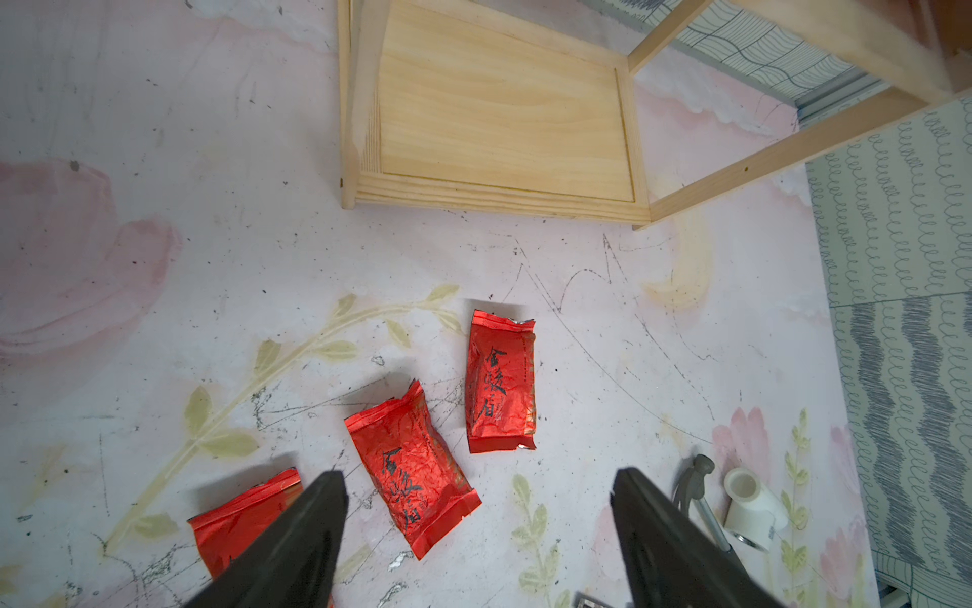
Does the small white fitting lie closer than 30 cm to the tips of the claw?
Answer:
No
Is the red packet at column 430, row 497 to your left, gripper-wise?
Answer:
Yes
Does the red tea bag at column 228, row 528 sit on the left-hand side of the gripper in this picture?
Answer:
Yes
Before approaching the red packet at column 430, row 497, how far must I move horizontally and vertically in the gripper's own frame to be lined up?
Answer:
Left: 3.2 cm; down: 12.4 cm
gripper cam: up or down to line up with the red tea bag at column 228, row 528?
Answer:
Down
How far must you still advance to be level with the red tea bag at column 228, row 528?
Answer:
5.5 cm
